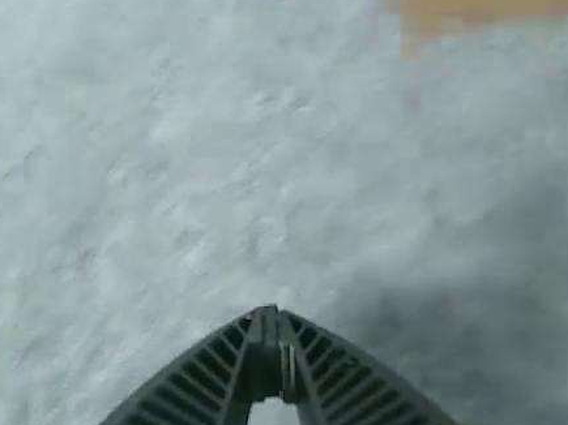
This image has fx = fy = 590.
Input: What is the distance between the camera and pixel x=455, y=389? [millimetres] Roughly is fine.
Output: about 169 millimeters
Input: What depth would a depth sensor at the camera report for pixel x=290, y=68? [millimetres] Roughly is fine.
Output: about 238 millimeters
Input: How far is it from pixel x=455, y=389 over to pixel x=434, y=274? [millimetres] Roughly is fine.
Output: about 36 millimeters
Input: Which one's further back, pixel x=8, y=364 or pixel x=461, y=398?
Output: pixel x=8, y=364
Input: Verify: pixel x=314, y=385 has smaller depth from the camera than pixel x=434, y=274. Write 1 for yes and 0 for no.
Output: 1
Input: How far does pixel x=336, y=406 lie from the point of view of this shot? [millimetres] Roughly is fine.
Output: about 95 millimeters
